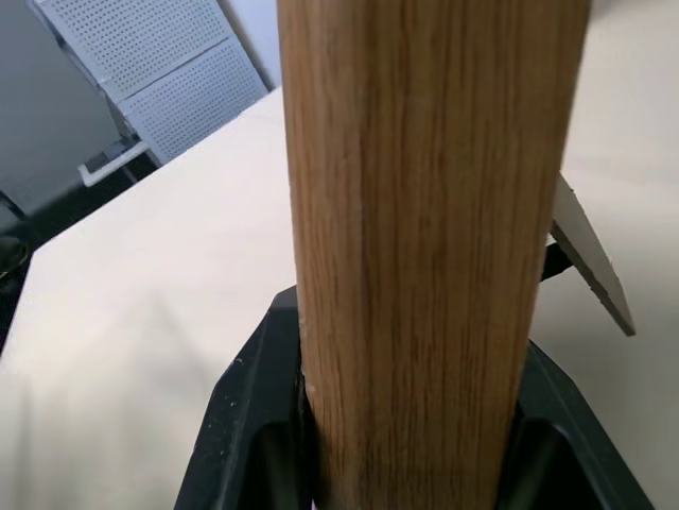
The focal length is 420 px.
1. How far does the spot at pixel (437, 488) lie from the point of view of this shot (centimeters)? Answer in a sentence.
The z-distance from the camera to the spot at pixel (437, 488) is 6.0 centimeters.
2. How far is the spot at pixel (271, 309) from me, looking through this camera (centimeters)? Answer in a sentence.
The spot at pixel (271, 309) sits 7.4 centimeters from the camera.
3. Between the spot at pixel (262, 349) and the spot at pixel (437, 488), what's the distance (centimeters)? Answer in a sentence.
The Euclidean distance from the spot at pixel (262, 349) to the spot at pixel (437, 488) measures 3.3 centimeters.
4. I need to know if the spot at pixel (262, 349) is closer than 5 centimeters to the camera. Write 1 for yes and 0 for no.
0
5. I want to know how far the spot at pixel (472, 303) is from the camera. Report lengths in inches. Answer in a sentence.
From the viewpoint of this photo, the spot at pixel (472, 303) is 2.1 inches away.
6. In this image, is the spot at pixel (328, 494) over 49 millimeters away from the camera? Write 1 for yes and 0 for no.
1
